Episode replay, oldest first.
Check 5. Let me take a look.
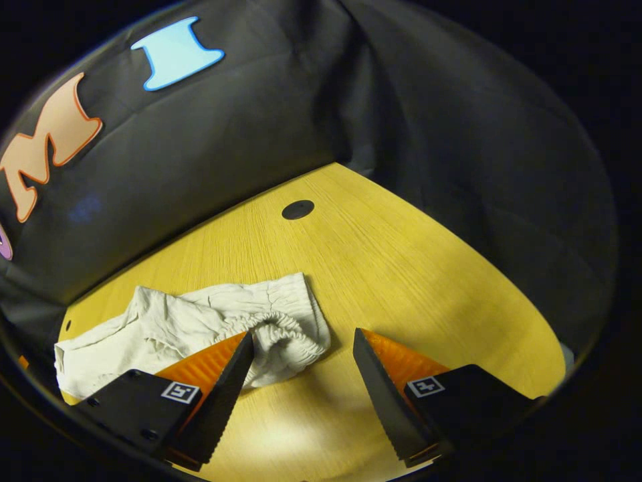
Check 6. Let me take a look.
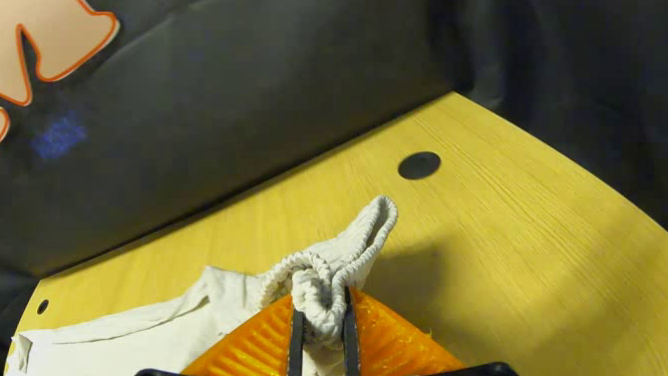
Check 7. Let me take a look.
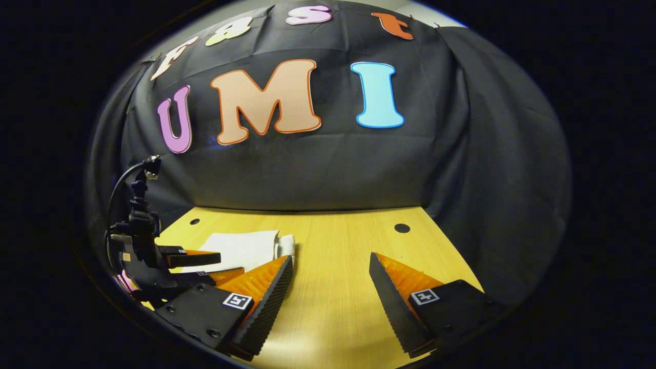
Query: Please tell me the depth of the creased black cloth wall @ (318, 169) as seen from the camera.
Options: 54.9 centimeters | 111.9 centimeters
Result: 54.9 centimeters
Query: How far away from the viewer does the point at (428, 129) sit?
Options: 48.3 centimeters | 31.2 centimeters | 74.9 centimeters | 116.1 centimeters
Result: 48.3 centimeters
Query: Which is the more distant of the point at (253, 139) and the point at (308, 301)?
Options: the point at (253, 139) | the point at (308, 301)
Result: the point at (253, 139)
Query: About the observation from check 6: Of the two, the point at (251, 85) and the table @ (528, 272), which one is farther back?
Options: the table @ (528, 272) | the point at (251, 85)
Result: the point at (251, 85)
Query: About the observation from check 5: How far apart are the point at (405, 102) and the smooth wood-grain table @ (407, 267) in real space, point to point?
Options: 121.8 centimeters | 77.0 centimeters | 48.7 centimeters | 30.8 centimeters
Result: 48.7 centimeters
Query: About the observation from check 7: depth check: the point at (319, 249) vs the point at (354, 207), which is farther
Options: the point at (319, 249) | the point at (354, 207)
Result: the point at (354, 207)
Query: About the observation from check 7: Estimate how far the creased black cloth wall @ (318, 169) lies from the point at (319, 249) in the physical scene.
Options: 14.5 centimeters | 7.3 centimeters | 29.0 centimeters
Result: 29.0 centimeters
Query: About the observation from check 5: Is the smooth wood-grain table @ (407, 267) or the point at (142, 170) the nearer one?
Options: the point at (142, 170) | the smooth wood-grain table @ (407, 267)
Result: the smooth wood-grain table @ (407, 267)
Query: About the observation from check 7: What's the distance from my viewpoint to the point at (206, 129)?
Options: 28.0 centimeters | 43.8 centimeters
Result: 43.8 centimeters
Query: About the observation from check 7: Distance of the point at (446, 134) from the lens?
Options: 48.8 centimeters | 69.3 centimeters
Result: 48.8 centimeters
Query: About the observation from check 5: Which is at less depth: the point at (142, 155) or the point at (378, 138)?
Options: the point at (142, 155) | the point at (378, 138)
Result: the point at (142, 155)
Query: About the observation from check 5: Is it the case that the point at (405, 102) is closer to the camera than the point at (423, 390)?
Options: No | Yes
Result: No
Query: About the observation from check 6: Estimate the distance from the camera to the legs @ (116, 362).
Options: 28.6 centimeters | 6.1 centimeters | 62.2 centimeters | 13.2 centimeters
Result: 28.6 centimeters
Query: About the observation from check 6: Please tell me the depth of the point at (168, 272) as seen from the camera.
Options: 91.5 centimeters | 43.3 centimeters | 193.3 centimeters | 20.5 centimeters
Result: 43.3 centimeters
